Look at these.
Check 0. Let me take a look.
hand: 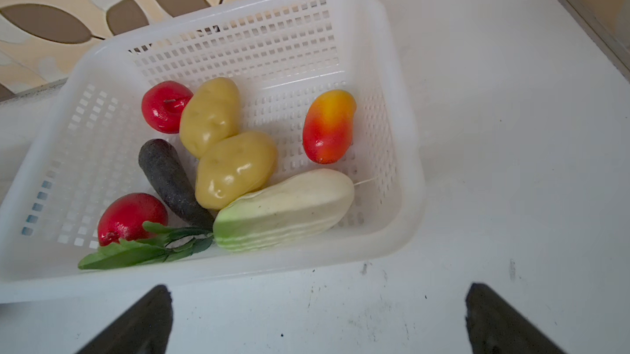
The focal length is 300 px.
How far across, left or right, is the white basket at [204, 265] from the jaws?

2.8 inches to the left.

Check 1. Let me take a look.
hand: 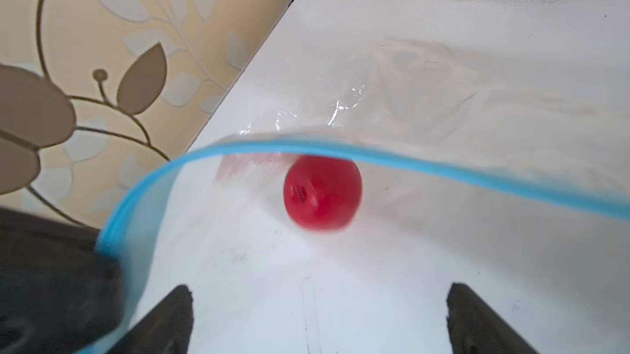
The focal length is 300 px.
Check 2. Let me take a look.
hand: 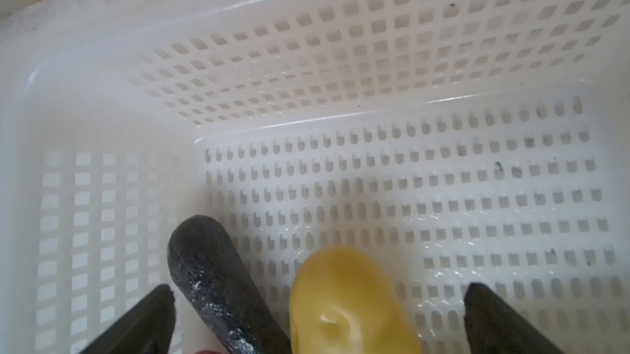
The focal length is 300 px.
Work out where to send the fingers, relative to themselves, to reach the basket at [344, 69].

0.6 inches to the right / 1.7 inches up / 4.1 inches forward.

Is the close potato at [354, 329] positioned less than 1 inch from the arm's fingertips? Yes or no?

No.

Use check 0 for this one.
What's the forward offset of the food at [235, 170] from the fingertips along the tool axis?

About 6.8 inches.

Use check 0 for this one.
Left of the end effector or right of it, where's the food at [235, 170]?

Left.

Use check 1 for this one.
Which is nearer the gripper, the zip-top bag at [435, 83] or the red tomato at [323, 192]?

The red tomato.

